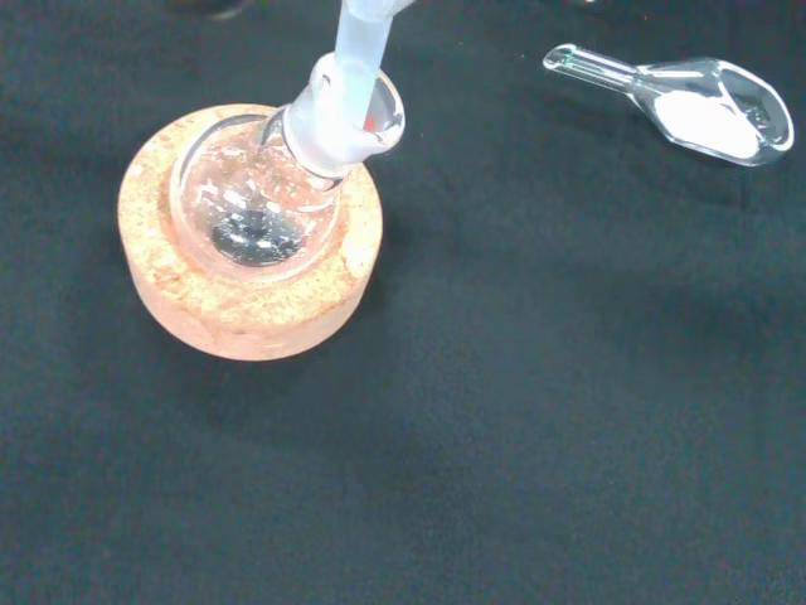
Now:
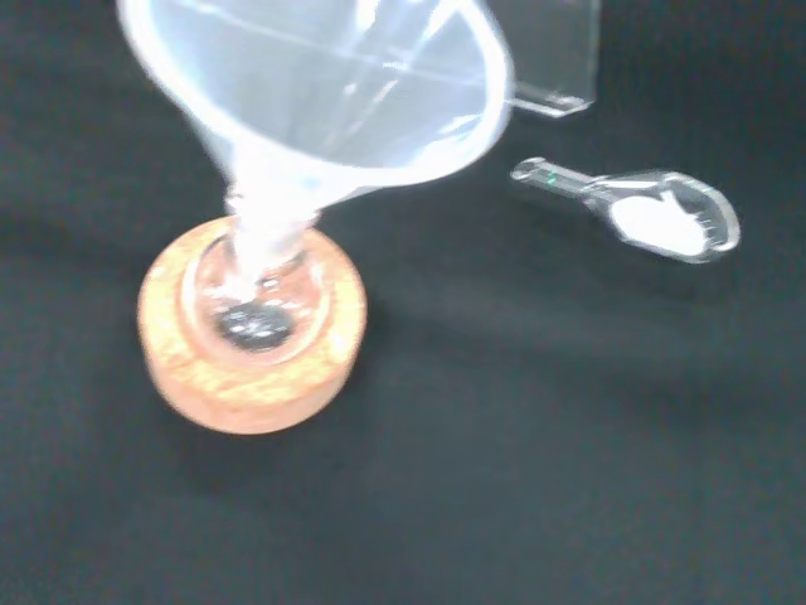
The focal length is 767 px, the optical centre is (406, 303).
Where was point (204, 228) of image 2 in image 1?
[189, 120]
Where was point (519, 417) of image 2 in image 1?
[557, 339]
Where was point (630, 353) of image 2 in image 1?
[677, 266]
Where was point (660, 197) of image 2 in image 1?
[708, 90]
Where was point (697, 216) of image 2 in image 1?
[749, 112]
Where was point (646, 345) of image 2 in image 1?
[695, 258]
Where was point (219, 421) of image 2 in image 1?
[221, 345]
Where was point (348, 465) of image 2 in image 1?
[367, 394]
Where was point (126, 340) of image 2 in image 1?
[106, 255]
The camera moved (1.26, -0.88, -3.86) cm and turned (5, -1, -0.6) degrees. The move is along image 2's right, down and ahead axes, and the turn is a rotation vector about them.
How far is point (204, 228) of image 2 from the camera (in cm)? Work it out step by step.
Same point in image 1: (189, 120)
Lens distortion: small
Corrected for the turn = (189, 120) rotated by (-5, 1, 0.6) degrees = (208, 188)
Parallax in y = 188 − 228 = -40 px
Pixels from centre = 188 − 303 = -115 px
Depth = (focal length × move down − pixels from centre × move ahead) / parallax = (767 × (-0.88) − (-115) × (-3.86)) / (-40) = (-674.96 − 443.9) / (-40) = -1118.86 / (-40) = 28.0 cm
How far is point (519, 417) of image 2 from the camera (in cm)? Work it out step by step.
Same point in image 1: (557, 339)
Lens distortion: small
Corrected for the turn = (557, 339) rotated by (-5, 1, 0.6) degrees = (571, 408)
Parallax in x = 571 − 519 = 52 px
Pixels from centre = 571 − 406 = 165 px
Depth = (focal length × move right − pixels from centre × move ahead) / parallax = (767 × 1.26 − 165 × (-3.86)) / 52 = (966.42 − (-636.9)) / 52 = 1603.32 / 52 = 30.8 cm
